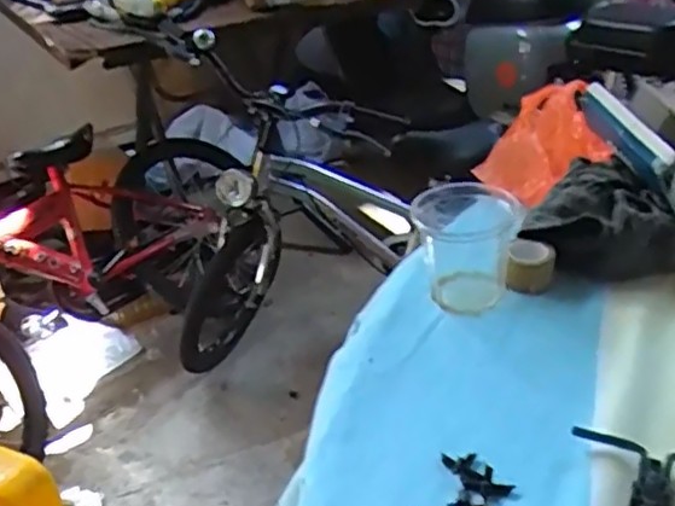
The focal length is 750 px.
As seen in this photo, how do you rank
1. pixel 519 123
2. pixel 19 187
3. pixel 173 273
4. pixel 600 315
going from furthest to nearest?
pixel 19 187, pixel 173 273, pixel 519 123, pixel 600 315

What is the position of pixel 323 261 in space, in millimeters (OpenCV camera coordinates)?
(-44, 25, 2242)

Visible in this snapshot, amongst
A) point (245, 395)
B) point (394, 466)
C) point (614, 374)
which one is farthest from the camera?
point (245, 395)

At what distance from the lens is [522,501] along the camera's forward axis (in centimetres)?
39.1

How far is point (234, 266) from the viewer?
1.730m

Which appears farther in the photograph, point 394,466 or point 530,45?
point 530,45

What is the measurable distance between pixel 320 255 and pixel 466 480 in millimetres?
1896

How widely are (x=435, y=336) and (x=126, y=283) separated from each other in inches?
58.34

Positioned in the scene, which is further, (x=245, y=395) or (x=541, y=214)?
(x=245, y=395)

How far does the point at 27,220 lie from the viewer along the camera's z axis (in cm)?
178.7

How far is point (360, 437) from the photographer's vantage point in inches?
17.10

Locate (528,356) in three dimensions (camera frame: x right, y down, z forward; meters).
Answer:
(0.123, 0.067, 0.488)

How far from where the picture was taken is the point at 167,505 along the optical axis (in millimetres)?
1483

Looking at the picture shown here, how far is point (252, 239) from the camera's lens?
5.469ft

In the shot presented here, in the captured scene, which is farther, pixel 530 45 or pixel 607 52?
pixel 530 45

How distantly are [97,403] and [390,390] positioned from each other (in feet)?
4.936

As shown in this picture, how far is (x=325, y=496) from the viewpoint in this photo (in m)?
0.406

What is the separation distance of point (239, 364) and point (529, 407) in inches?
57.57

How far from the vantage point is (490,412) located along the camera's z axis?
44.7cm

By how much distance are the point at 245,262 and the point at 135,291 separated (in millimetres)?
330

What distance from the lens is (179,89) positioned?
2.254m

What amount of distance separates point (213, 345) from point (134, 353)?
23.9 cm

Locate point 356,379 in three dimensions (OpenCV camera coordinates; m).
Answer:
(0.012, 0.082, 0.482)
